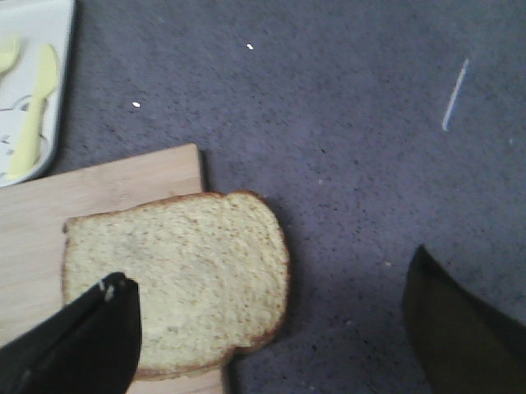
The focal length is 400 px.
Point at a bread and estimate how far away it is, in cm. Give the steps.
Position in the image: (205, 254)
Endpoints: (160, 201), (196, 370)
Size in pixels = sqrt((196 - 160)^2 + (370 - 201)^2) = 173 px
True size ≈ 11.1 cm
Depth = focal length * true size / size in pixels = 400 * 11.1 / 173 = 25.7 cm
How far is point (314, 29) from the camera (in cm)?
39.7
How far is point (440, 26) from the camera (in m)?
0.382
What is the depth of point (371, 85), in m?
0.354
